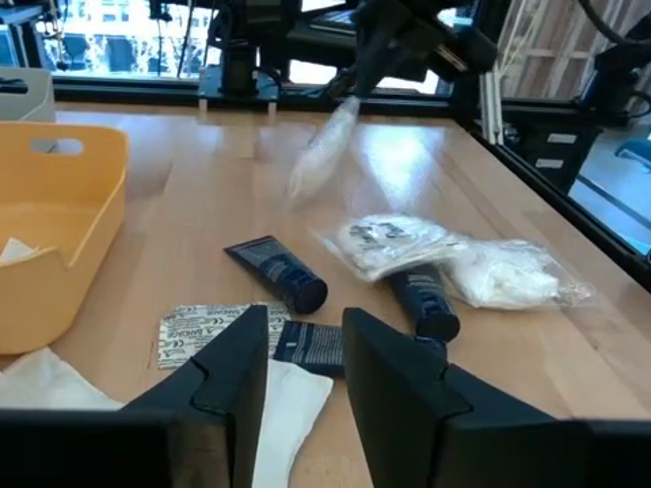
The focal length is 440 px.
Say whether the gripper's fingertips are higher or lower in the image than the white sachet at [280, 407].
higher
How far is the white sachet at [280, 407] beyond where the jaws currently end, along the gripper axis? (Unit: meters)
approximately 0.104 m
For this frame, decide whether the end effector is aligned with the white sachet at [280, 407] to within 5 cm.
no
